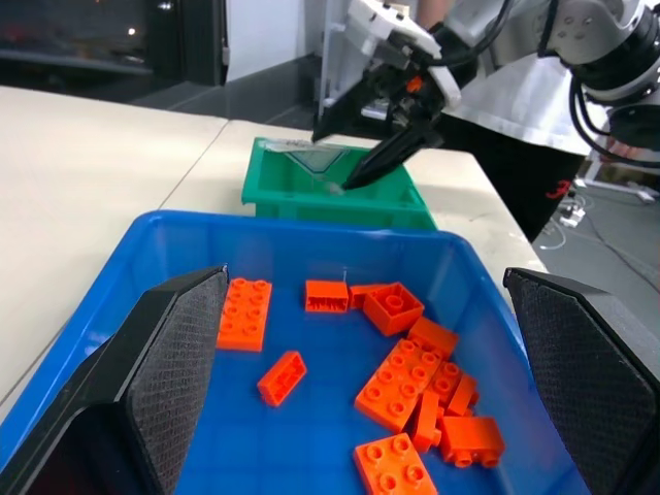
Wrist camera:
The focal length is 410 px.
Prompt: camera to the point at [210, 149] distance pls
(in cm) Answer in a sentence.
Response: The depth is 55.1 centimetres.

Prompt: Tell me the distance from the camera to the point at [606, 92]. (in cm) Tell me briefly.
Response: Roughly 32.6 centimetres.

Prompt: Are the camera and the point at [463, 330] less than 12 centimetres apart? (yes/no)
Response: No

